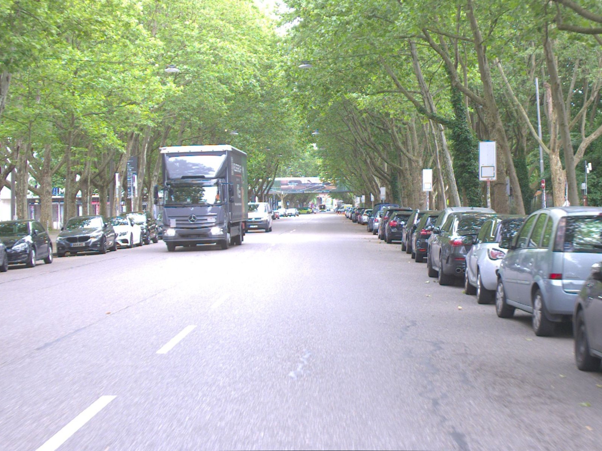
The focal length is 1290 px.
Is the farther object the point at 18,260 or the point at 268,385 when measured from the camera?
the point at 18,260

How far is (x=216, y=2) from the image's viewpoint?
75386 mm

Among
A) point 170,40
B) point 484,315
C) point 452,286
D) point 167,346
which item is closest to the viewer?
point 167,346

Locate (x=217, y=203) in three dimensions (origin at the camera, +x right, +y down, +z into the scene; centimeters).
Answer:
(-303, -81, 4688)

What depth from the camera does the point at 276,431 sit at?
8.67 meters

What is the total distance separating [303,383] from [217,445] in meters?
2.79

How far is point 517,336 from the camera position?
15.7 meters

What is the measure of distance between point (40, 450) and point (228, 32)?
224 ft

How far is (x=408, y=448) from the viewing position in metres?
8.13

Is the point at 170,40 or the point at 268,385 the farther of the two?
the point at 170,40

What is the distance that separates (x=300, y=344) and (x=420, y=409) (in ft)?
15.1

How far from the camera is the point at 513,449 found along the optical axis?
822 centimetres

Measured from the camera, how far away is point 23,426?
8857 mm

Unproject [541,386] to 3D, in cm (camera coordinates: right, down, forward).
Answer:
(211, 141, 1132)

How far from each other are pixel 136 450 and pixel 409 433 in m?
1.89

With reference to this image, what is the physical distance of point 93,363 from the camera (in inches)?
495

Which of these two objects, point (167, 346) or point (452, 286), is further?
point (452, 286)

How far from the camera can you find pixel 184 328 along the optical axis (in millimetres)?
16131

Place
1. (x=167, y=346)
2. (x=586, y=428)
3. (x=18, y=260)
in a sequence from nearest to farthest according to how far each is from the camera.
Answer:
(x=586, y=428)
(x=167, y=346)
(x=18, y=260)

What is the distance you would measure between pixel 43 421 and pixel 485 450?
307 cm

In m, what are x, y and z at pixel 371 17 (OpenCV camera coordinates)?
(2.09, -6.12, 38.18)

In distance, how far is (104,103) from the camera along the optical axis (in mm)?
54722

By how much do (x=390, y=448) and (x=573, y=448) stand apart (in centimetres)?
127
